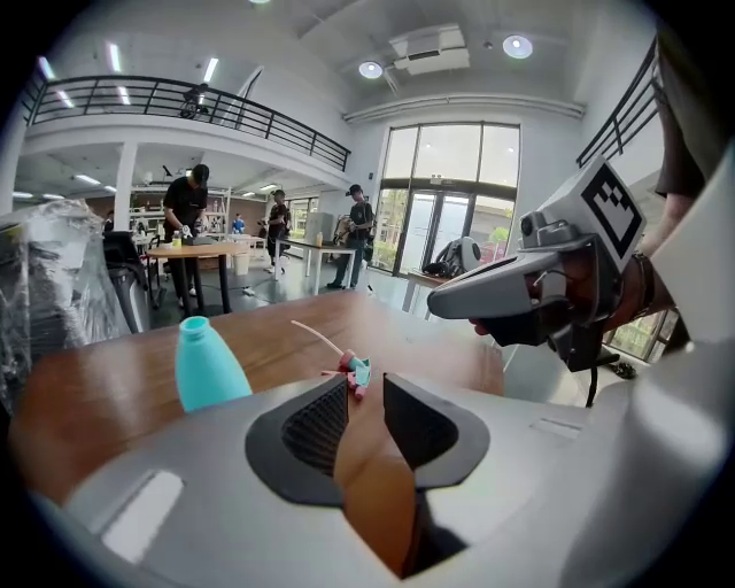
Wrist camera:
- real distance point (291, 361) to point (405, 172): 5.0 m.
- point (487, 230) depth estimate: 3.2 m.
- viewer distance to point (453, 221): 3.7 m.
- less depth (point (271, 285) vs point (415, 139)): Point (271, 285).
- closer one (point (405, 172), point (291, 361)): Point (291, 361).
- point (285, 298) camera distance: 2.3 m.
